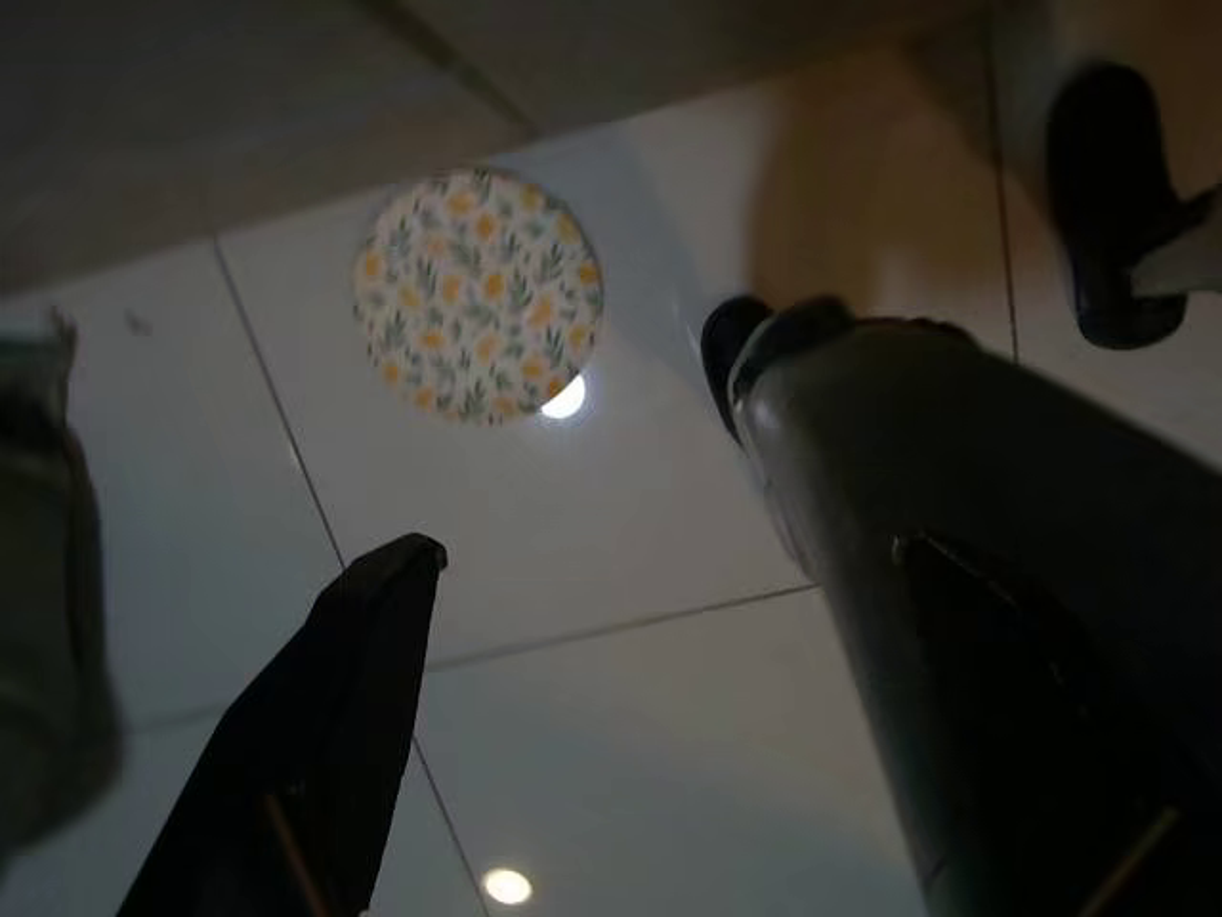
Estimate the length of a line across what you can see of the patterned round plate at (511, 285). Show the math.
Physical size ≈ 19.2 cm
Opposite edges: (366, 334), (594, 258)
Size in pixels = √((594 − 366)² + (334 − 258)²) = 240 px
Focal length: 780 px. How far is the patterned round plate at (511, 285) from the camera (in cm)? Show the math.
Distance = focal length × physical size ÷ size in pixels = 780 × 19.2 ÷ 240 = 62.4 cm
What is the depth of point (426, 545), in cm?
10.6
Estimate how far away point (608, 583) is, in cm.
68.5
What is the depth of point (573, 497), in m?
0.660
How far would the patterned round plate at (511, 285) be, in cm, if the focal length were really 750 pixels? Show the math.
Distance = focal length × physical size ÷ size in pixels = 750 × 19.2 ÷ 240 = 60.0 cm
